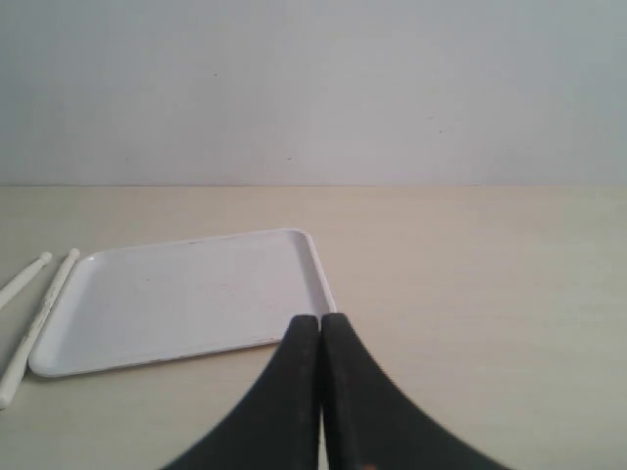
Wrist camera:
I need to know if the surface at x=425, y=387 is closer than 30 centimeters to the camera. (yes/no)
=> no
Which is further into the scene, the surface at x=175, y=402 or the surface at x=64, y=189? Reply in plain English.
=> Out of the surface at x=175, y=402 and the surface at x=64, y=189, the one further from the camera is the surface at x=64, y=189.
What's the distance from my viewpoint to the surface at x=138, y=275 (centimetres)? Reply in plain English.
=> The distance from the camera to the surface at x=138, y=275 comes out to 50.8 centimeters.
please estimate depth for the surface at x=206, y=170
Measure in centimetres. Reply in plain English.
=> The surface at x=206, y=170 appears at a camera distance of 72.4 centimeters.
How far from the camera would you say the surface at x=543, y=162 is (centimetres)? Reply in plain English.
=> The surface at x=543, y=162 sits 65.8 centimeters from the camera.
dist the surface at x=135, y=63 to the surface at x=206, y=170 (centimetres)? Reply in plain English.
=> The actual distance between the surface at x=135, y=63 and the surface at x=206, y=170 is close to 17.3 centimeters.
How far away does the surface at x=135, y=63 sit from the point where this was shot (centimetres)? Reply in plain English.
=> The surface at x=135, y=63 is at a depth of 65.4 centimeters.
